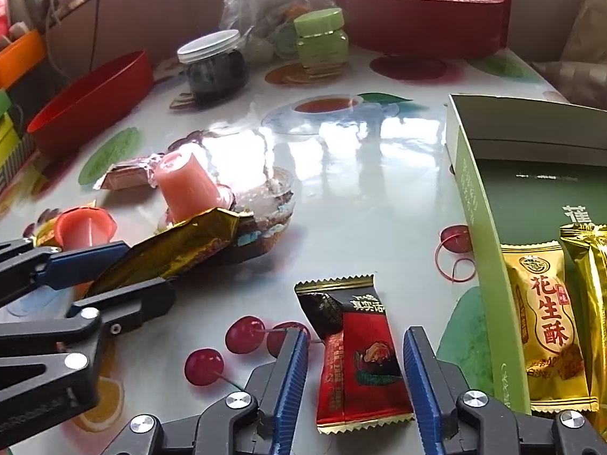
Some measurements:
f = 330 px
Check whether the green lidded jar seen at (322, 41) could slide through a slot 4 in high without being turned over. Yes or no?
Yes
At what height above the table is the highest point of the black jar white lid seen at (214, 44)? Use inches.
2.3 in
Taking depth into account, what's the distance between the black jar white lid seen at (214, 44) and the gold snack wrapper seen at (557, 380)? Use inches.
14.2 in
